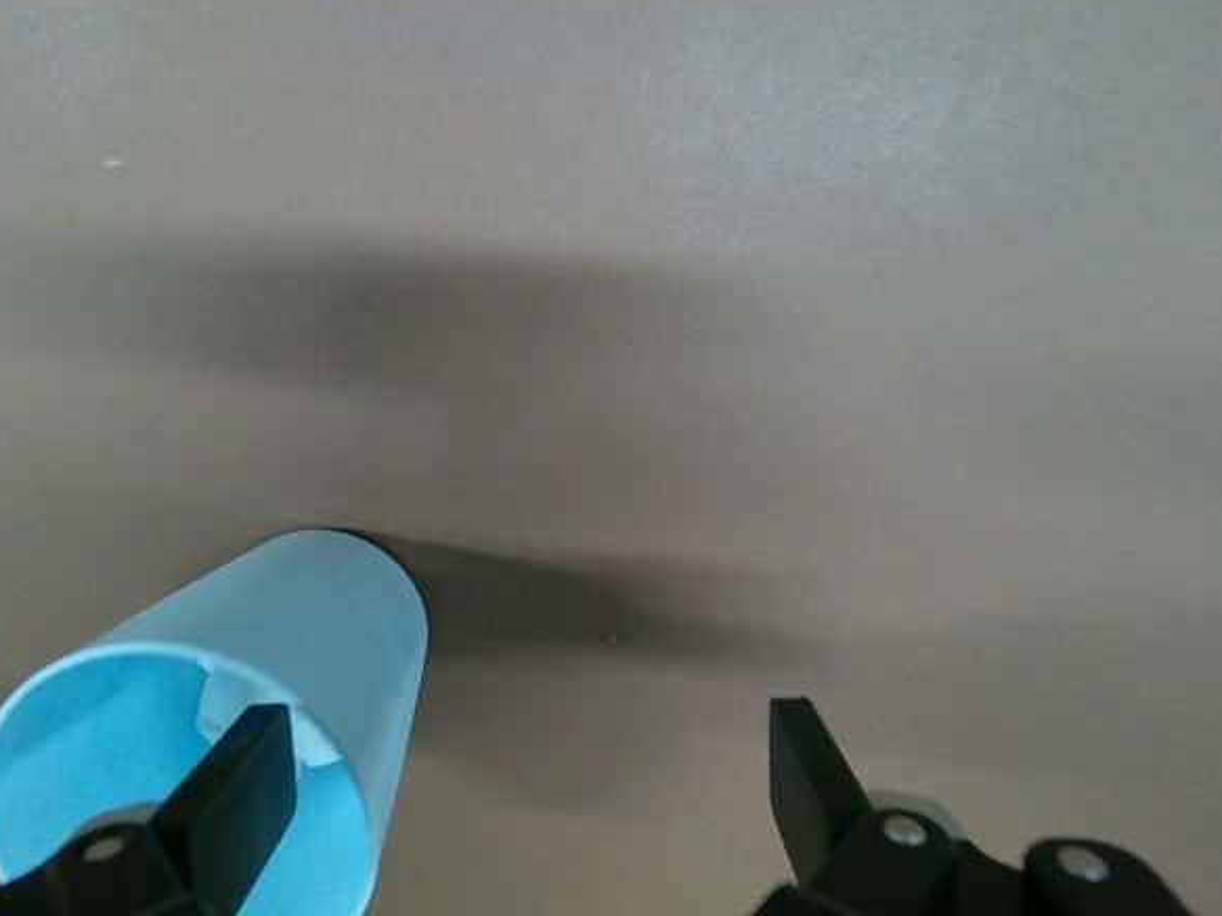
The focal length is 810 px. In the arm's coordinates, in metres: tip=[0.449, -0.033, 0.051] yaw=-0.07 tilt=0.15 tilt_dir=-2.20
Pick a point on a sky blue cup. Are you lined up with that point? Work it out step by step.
Sky blue cup: pixel (311, 623)
Spot straight below the gripper: (562, 583)
Gap right in the image ~ -0.051 m
Gap up in the image ~ 0.010 m (measured parallel to the ground, though from here the point appears below the landing spot)
Image right, in the arm's axes = (cos(yaw), sin(yaw)) = (cos(-0.07), sin(-0.07)) = (0.998, -0.070)
Image up, in the arm's axes = (-sin(yaw), cos(yaw)) = (0.070, 0.998)
Move = gap right * image right + gap up * image up = -0.051 * (0.998, -0.070) + 0.010 * (0.070, 0.998) = (-0.050, 0.014) m
New position = tip + move = (0.449, -0.033) + (-0.050, 0.014) = (0.399, -0.019) m
Distance to move = sqrt((-0.050)**2 + 0.014**2) = 0.052 m
Lined up (within 0.02 m)? 0.052 >= 0.02, so no
